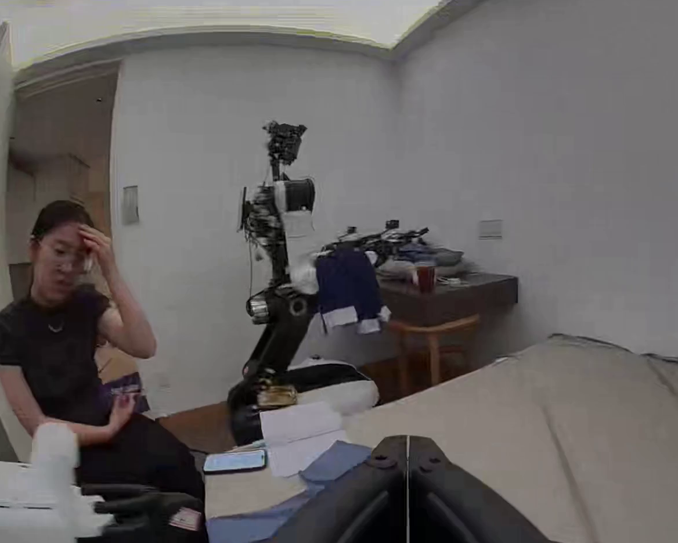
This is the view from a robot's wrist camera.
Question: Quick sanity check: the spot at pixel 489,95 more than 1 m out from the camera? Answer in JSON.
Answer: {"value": true}

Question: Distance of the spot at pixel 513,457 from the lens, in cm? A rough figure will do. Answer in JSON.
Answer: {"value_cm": 56}

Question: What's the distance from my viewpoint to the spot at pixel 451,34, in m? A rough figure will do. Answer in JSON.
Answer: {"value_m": 1.66}

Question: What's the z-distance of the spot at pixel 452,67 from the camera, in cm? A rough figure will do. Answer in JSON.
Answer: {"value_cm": 171}

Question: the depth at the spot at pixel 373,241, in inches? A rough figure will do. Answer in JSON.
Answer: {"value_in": 54}

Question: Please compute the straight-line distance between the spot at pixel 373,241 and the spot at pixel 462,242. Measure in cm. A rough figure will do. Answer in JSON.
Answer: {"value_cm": 76}

